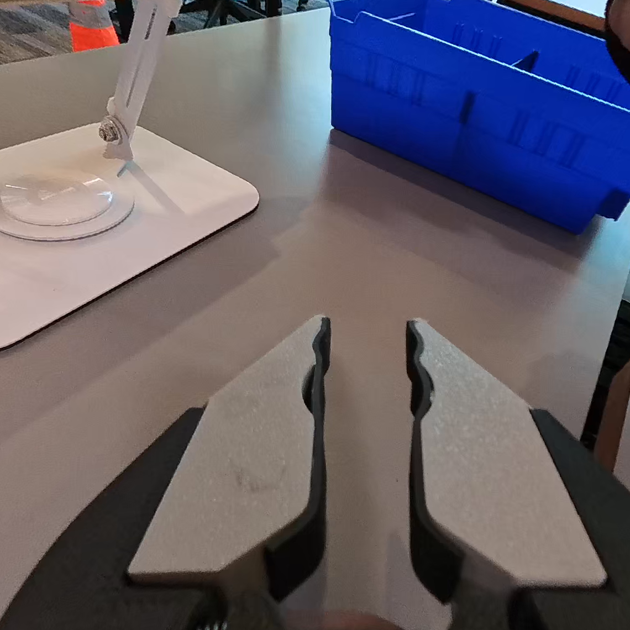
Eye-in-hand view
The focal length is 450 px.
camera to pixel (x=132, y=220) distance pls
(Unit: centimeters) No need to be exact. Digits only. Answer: 32
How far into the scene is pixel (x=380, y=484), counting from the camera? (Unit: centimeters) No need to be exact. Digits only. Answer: 20
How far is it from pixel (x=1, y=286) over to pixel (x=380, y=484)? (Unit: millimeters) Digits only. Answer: 230
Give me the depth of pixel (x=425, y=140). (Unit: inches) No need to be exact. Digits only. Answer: 16
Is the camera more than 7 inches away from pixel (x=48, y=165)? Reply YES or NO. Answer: YES
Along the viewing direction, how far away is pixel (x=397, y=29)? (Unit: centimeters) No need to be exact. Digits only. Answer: 37
